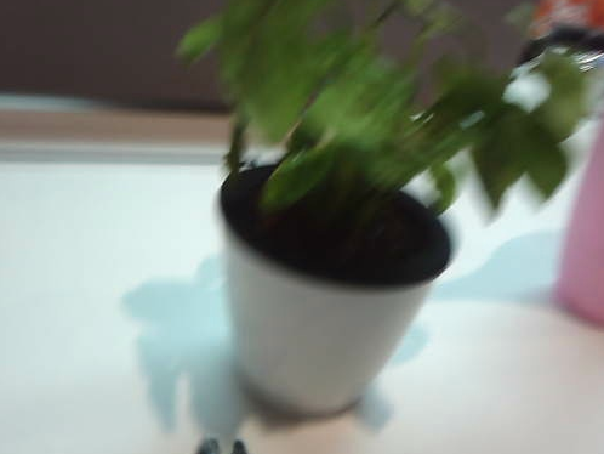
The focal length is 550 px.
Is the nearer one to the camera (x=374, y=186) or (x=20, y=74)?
(x=374, y=186)

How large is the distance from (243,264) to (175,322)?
13.8 cm

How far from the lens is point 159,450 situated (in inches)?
11.82

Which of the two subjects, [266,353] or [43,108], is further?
[43,108]

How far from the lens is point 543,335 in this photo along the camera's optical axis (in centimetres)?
45.1

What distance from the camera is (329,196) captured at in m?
0.280

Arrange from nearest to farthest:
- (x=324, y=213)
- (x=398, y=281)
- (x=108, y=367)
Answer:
1. (x=398, y=281)
2. (x=324, y=213)
3. (x=108, y=367)

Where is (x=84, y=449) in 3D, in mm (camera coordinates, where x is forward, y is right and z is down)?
(293, -118, 121)

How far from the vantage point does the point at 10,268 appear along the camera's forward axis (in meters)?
0.407

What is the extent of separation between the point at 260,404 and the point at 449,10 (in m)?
0.613

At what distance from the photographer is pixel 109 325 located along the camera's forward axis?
14.72 inches

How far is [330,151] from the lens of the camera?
25.5 cm

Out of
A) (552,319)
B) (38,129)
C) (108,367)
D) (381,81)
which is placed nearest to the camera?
(381,81)

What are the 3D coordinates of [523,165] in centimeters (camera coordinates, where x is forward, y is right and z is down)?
(23.4, 9.1, -2.5)

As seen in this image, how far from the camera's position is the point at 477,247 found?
1.819 ft

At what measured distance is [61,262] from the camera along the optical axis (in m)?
0.423

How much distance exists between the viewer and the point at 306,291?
26.1cm

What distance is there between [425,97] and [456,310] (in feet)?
0.854

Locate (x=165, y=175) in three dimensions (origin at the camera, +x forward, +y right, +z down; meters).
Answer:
(0.572, -0.143, -0.054)

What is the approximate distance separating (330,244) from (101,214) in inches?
11.19

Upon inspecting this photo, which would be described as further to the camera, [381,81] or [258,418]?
[258,418]

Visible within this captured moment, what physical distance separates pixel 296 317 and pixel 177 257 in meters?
0.205
